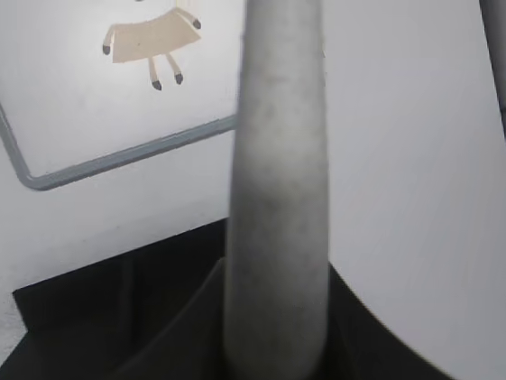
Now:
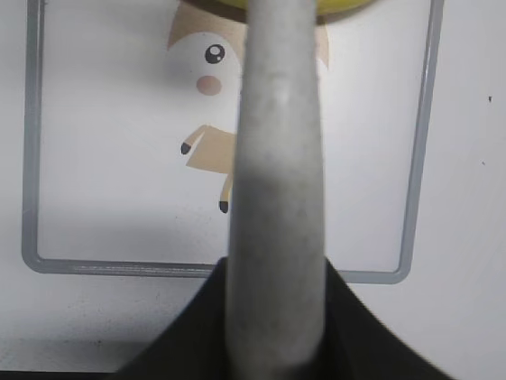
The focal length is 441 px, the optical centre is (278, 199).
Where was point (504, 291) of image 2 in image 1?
[407, 74]
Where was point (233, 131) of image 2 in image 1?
[137, 22]
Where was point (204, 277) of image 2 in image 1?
[167, 150]
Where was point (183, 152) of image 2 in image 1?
[105, 52]
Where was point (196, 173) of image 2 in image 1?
[123, 68]
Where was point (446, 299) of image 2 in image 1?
[364, 97]
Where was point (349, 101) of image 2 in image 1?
out of view
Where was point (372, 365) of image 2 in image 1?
on the gripper
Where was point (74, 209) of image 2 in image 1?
[43, 132]
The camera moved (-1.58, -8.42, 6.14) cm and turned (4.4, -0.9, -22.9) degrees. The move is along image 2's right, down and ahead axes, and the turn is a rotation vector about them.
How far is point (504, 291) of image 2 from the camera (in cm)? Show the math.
Same point in image 1: (407, 74)
Lens distortion: small
With the camera's turn undone = (407, 74) rotated by (-4.4, 0.9, 22.9) degrees = (444, 169)
Parallax in y = 169 - 291 = -122 px
Pixels from centre = 169 - 199 = -30 px
Depth = (focal length * move down - pixels from centre * move ahead) / parallax = (441 * (-8.42) - (-30) * 6.14) / (-122) = (-3713.22 - (-184.2)) / (-122) = -3529.02 / (-122) = 28.9 cm
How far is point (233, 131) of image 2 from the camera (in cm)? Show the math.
Same point in image 1: (137, 22)
Lens distortion: small
With the camera's turn undone = (137, 22) rotated by (-4.4, 0.9, 22.9) degrees = (219, 22)
Parallax in y = 22 - 131 = -109 px
Pixels from centre = 22 - 199 = -177 px
Depth = (focal length * move down - pixels from centre * move ahead) / parallax = (441 * (-8.42) - (-177) * 6.14) / (-109) = (-3713.22 - (-1086.78)) / (-109) = -2626.44 / (-109) = 24.1 cm
